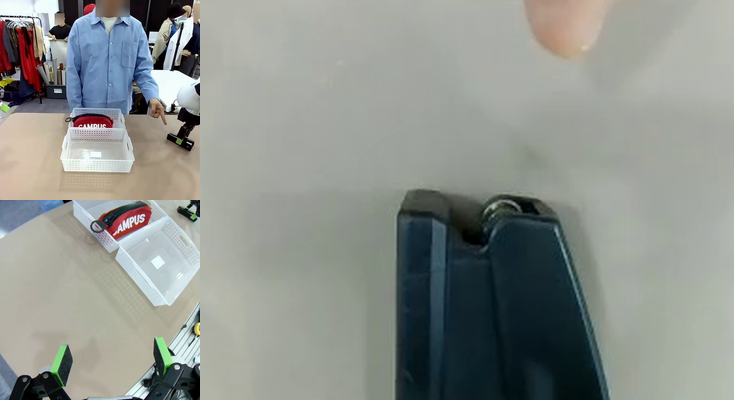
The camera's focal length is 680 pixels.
### Camera-to-point at 527,165 range? I need it in m. Return JSON.
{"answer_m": 0.156}

### Calculate the distance from the point at 521,324 to the point at 626,313. I need it in m. Return JSON.
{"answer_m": 0.039}

### Say whether the point at 521,324 is located less than 0.3 m from the camera that shot this. Return JSON.
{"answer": true}

### Please tell me the depth of the point at 367,393 as seen from the camera. I need it in m. Return JSON.
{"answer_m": 0.167}

### If I drew a straight line from the point at 367,393 to the point at 642,359, how long would it be? I need it in m. Return JSON.
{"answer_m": 0.070}

